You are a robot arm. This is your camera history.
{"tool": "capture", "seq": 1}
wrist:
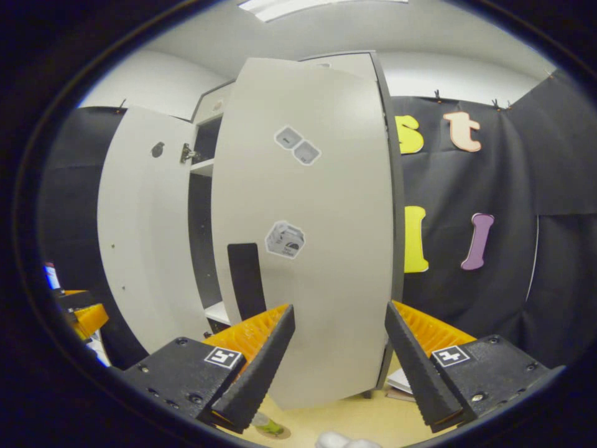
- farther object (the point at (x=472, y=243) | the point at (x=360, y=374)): The point at (x=472, y=243).
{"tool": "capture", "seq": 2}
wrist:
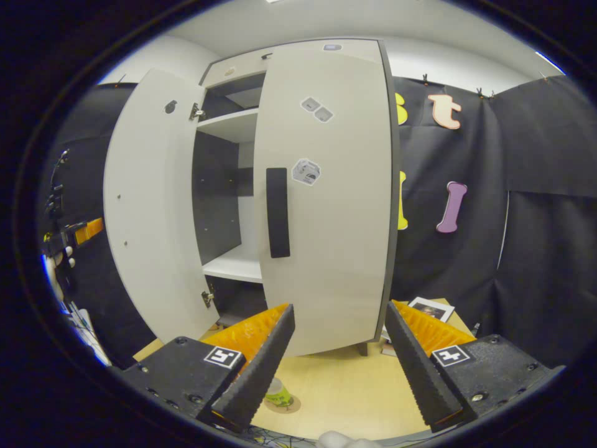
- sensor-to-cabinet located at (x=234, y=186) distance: 73.0 centimeters.
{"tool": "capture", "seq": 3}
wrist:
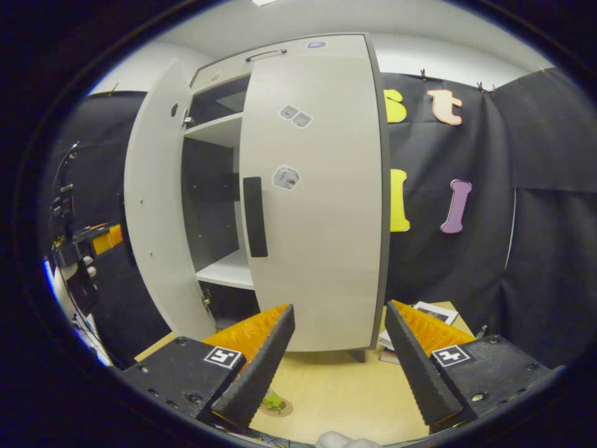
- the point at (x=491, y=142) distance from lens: 58.1 centimeters.
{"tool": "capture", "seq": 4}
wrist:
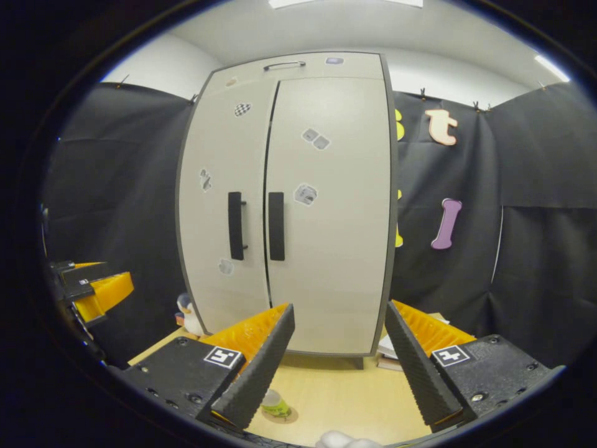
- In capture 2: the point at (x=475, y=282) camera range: 77.6 centimeters.
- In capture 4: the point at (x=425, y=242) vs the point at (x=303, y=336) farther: The point at (x=425, y=242).
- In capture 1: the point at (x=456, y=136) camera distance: 62.9 centimeters.
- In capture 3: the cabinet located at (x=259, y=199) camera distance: 32.1 centimeters.
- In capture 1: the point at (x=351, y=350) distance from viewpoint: 27.7 centimeters.
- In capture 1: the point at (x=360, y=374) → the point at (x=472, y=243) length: 76.9 centimeters.
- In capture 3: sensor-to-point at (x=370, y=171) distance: 31.6 centimeters.
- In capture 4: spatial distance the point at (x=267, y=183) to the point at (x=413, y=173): 76.6 centimeters.
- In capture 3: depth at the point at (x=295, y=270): 37.1 centimeters.
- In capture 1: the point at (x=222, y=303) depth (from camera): 56.3 centimeters.
